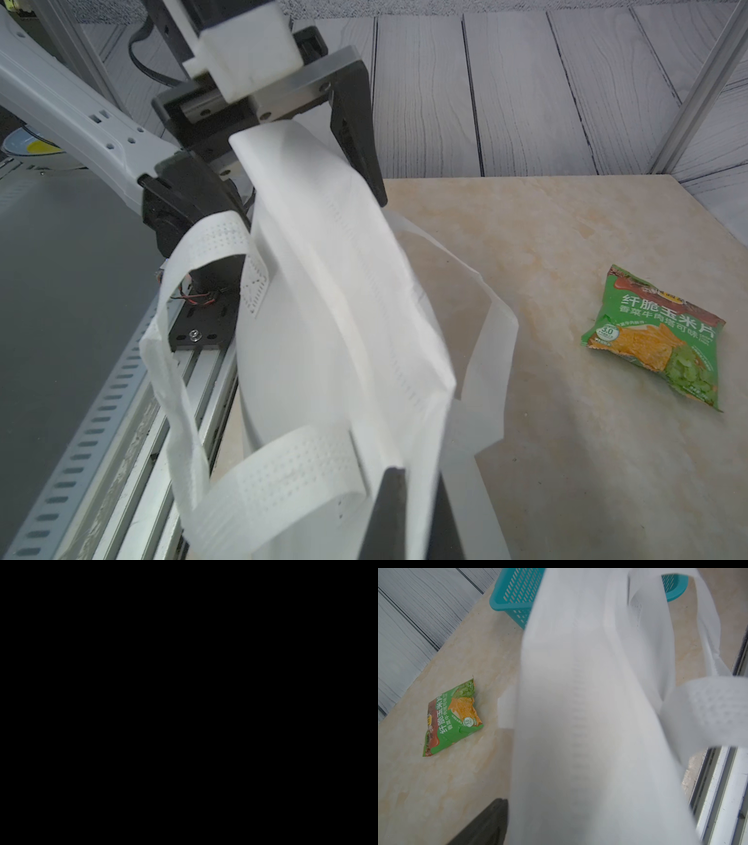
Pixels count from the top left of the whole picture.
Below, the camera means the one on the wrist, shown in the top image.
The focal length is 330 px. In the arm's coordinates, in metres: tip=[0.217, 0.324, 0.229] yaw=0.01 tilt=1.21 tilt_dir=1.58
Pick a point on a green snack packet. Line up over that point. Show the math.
Green snack packet: at (657, 334)
Spot straight below the gripper: (402, 474)
Gap right in the image: about 0.264 m
Gap up in the image: about 0.170 m
Image right, in the arm's axes = (cos(yaw), sin(yaw)) = (cos(0.01), sin(0.01)) = (1.000, 0.010)
Image up, in the arm's axes = (-sin(yaw), cos(yaw)) = (-0.010, 1.000)
Move = gap right * image right + gap up * image up = 0.264 * (1.000, 0.010) + 0.170 * (-0.010, 1.000) = (0.262, 0.173) m
Goal = tip + move = (0.217, 0.324) + (0.262, 0.173) = (0.479, 0.497) m
Length of the move = sqrt(0.262^2 + 0.173^2) = 0.314 m
Lined up to begin with (within 0.02 m)? 0.314 >= 0.02, so no
